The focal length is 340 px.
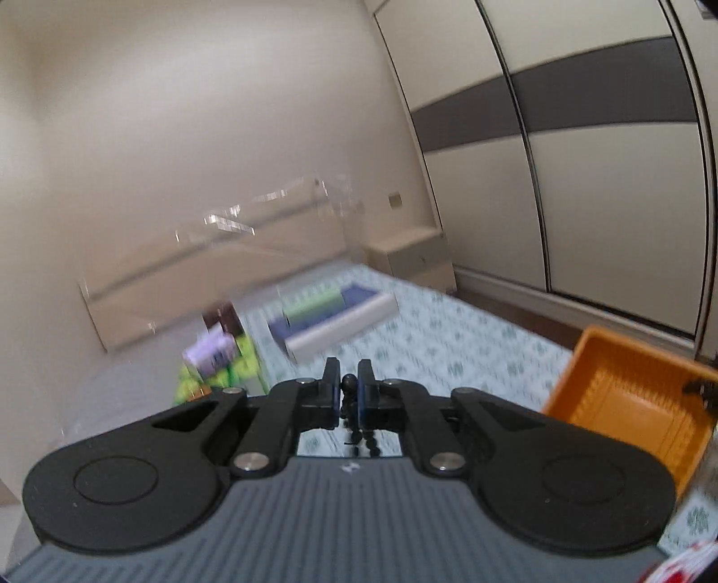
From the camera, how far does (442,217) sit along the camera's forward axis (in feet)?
6.952

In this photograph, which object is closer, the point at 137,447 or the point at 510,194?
the point at 137,447

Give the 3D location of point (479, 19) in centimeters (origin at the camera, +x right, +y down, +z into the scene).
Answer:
(59.7, -122.4, 109.5)

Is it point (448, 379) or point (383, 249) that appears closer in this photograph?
point (448, 379)

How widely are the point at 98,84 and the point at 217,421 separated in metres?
2.197

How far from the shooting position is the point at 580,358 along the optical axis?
403 millimetres

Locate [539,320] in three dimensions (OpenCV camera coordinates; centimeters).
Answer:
(100.0, 19.2, 156.1)

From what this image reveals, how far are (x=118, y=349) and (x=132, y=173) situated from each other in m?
0.978

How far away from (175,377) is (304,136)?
1.441 metres

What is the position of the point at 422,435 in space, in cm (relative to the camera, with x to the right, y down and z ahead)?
(1.6, 3.4, 6.9)

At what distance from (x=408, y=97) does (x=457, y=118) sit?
17.81 inches

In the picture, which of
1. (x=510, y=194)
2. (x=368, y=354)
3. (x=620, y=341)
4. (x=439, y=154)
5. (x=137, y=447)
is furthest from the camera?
(x=439, y=154)

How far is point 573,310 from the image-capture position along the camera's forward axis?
1.368 meters

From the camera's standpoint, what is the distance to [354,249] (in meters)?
1.978

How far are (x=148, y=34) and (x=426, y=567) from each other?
2.310 metres

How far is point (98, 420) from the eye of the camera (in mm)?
853

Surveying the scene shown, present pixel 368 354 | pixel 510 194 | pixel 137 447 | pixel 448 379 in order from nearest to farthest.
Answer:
1. pixel 137 447
2. pixel 448 379
3. pixel 368 354
4. pixel 510 194

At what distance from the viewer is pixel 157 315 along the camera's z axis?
161.6 centimetres

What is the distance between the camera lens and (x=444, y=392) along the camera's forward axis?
0.621 metres

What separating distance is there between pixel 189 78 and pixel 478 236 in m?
1.923

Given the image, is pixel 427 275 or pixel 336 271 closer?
pixel 336 271

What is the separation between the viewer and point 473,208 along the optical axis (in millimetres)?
1804

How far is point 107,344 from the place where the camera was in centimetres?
151.9
